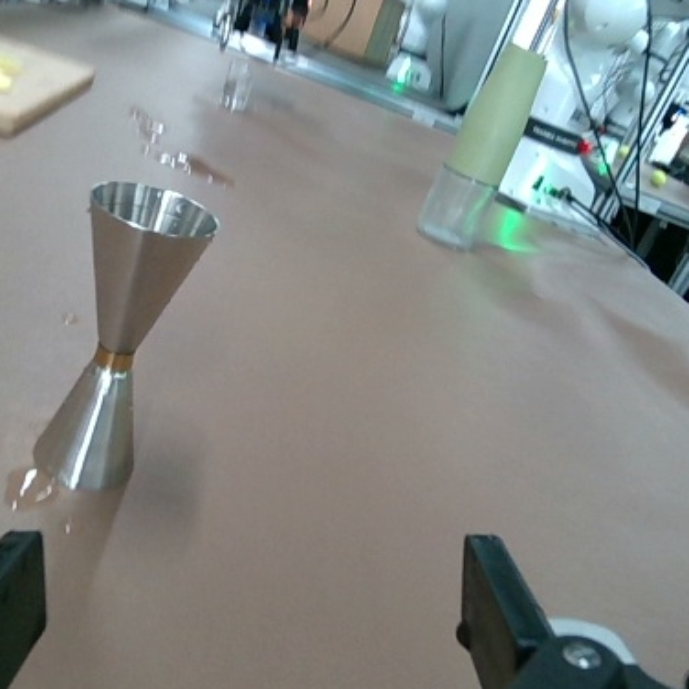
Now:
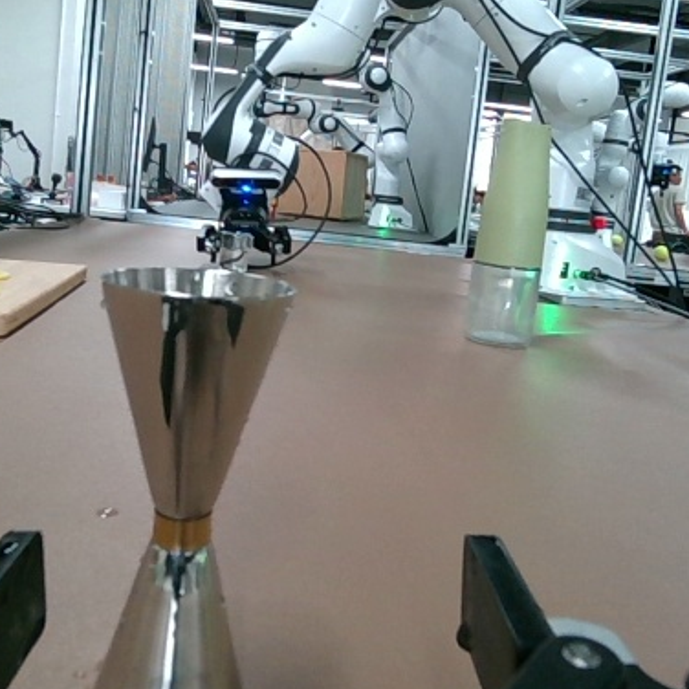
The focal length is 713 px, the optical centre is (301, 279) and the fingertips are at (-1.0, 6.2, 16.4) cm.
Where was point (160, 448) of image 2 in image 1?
[108, 306]
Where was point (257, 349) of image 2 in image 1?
[182, 265]
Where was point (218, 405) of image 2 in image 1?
[149, 294]
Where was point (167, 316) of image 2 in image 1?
[125, 233]
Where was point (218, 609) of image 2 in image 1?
[127, 410]
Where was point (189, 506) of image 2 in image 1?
[121, 345]
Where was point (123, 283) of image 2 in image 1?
[104, 205]
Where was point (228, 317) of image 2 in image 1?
[164, 245]
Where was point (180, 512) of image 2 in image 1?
[114, 347]
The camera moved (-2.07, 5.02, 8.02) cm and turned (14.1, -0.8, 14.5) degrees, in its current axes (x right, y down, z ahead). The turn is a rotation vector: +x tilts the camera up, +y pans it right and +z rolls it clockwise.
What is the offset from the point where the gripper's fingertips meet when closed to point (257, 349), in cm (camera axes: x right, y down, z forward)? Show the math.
Match in image 1: (182, 265)
Lens distortion: small
Without the rotation = (182, 265) rotated by (-14.1, 0.8, -14.5) degrees = (212, 472)
Parallax in y = 472 − 349 = 123 px
Pixels from centre = 472 − 279 = 193 px
Depth = (focal length × move down − pixels from centre × move ahead) / parallax = (713 × 5.02 − 193 × 8.02) / 123 = (3579.26 − 1547.86) / 123 = 2031.4 / 123 = 16.5 cm
Right of the camera = (x − centre x) × depth / focal length = (257 − 301) × 16.5 / 713 = -1.0 cm
Down from the camera = (y − centre y) × depth / focal length = (349 − 279) × 16.5 / 713 = 1.6 cm
Offset = (right, down, depth) − fingertips = (-1.0, 1.6, 16.5) − (-1.0, 6.2, 16.4) = (0.0, -4.6, 0.1) cm
Between the fingers? no
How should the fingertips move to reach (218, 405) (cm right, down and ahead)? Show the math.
Match in image 1: (149, 294)
Lens distortion: small
Without the rotation = (149, 294) rotated by (-14.1, 0.8, -14.5) degrees = (185, 511)
Parallax in y = 511 − 405 = 106 px
Pixels from centre = 511 − 279 = 232 px
Depth = (focal length × move down − pixels from centre × move ahead) / parallax = (713 × 5.02 − 232 × 8.02) / 106 = (3579.26 − 1860.64) / 106 = 1718.62 / 106 = 16.2 cm
Right of the camera = (x − centre x) × depth / focal length = (218 − 301) × 16.2 / 713 = -1.9 cm
Down from the camera = (y − centre y) × depth / focal length = (405 − 279) × 16.2 / 713 = 2.9 cm
Offset = (right, down, depth) − fingertips = (-1.9, 2.9, 16.2) − (-1.0, 6.2, 16.4) = (-0.9, -3.3, -0.2) cm
Between the fingers? no
